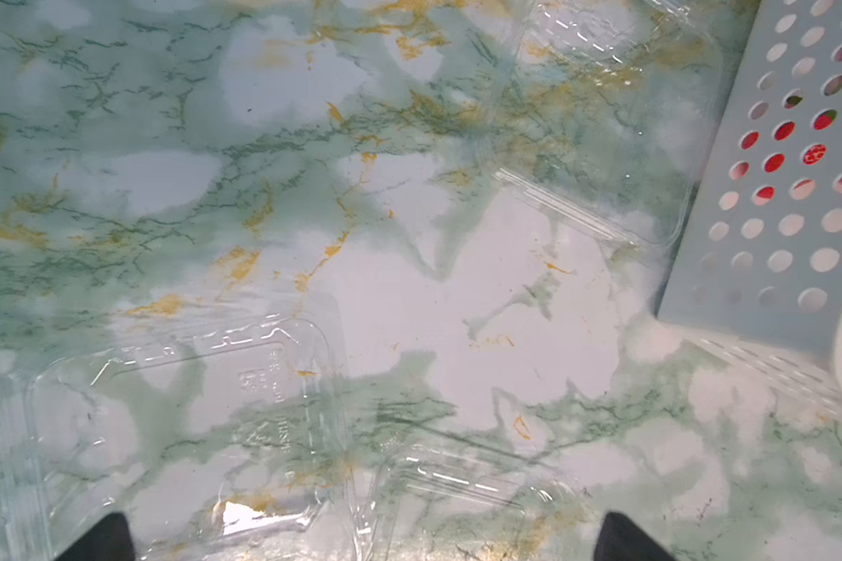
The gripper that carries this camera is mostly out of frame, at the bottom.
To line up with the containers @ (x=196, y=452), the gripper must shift left.
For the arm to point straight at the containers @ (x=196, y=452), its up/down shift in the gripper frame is 0.06m down.
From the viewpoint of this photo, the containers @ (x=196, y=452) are 0.19m away.
